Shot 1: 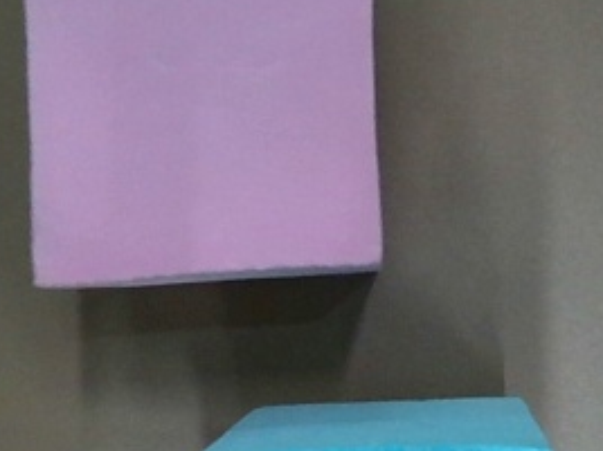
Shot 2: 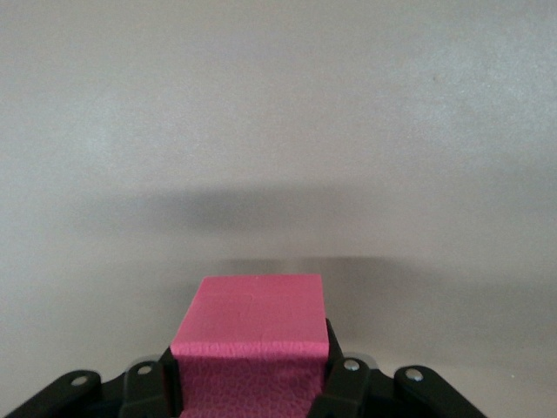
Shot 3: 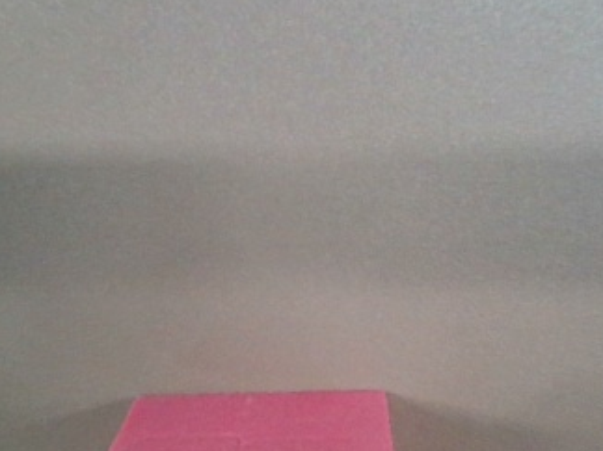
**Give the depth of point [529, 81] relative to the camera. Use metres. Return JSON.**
{"estimate_m": 0.154}

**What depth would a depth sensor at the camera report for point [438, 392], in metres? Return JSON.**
{"estimate_m": 0.173}

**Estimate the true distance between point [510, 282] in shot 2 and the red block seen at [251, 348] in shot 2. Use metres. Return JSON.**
{"estimate_m": 0.174}

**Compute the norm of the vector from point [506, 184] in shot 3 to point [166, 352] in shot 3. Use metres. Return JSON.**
{"estimate_m": 0.088}

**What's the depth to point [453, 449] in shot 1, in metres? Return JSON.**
{"estimate_m": 0.127}

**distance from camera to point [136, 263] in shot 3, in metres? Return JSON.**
{"estimate_m": 0.168}

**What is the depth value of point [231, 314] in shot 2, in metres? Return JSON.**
{"estimate_m": 0.136}

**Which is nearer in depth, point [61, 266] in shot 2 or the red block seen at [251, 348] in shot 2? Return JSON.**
{"estimate": "red block seen at [251, 348] in shot 2"}

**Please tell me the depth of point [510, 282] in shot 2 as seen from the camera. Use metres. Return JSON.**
{"estimate_m": 0.204}

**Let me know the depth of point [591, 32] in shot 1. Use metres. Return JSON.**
{"estimate_m": 0.205}

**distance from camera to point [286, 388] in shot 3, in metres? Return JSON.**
{"estimate_m": 0.174}

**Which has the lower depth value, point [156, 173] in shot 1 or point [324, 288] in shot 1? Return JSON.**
{"estimate": "point [156, 173] in shot 1"}

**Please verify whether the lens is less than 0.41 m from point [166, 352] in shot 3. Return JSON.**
{"estimate": true}

